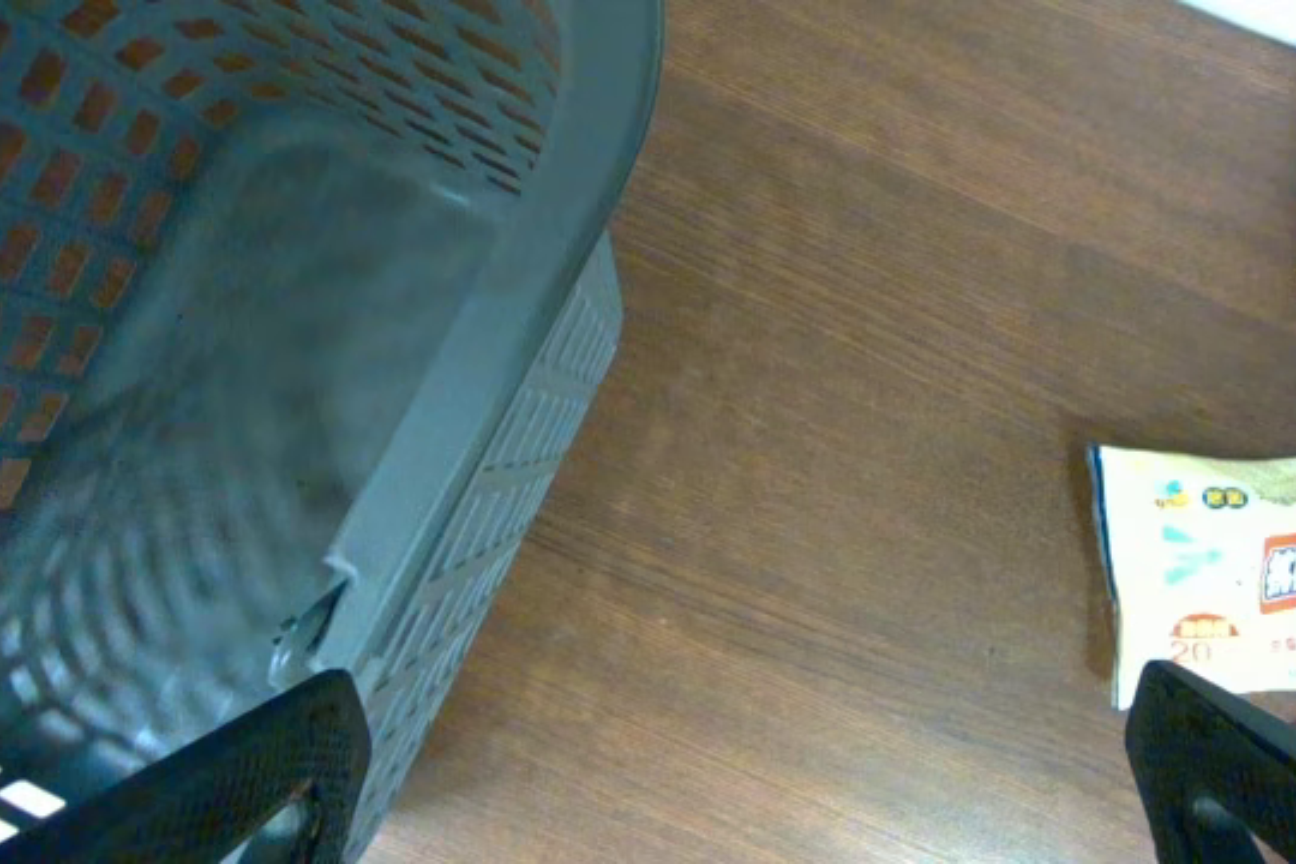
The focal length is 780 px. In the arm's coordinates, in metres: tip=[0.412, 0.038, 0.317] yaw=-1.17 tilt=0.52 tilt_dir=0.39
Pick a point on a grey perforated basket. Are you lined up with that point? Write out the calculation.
Grey perforated basket: at (306, 178)
Spot straight below the gripper: (750, 535)
Gap right in the picture ≈ -0.233 m
Gap up in the picture ≈ 0.185 m
Picture right, in the arm's axes = (cos(yaw), sin(yaw)) = (cos(-1.17), sin(-1.17)) = (0.390, -0.921)
Picture up, in the arm's axes = (-sin(yaw), cos(yaw)) = (0.921, 0.390)
Move = gap right × picture right + gap up × picture up = -0.233 × (0.390, -0.921) + 0.185 × (0.921, 0.390) = (0.080, 0.287) m
New position = tip + move = (0.412, 0.038) + (0.080, 0.287) = (0.492, 0.325) m
Distance to move = √(0.080² + 0.287²) = 0.298 m
Lined up (within 0.02 m)? 0.298 ≥ 0.02, so no
